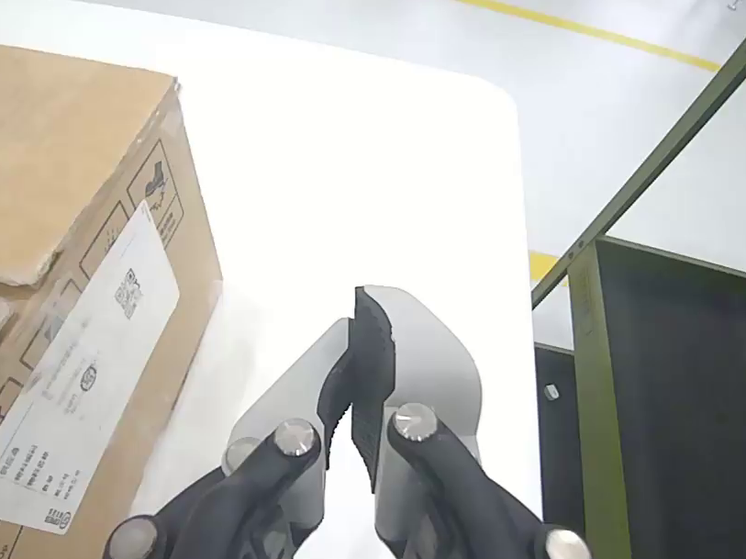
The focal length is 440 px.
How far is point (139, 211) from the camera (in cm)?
18.9
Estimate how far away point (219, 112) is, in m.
0.43
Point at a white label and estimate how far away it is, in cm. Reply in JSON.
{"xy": [31, 477], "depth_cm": 15.9}
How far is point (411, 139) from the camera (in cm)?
43.7
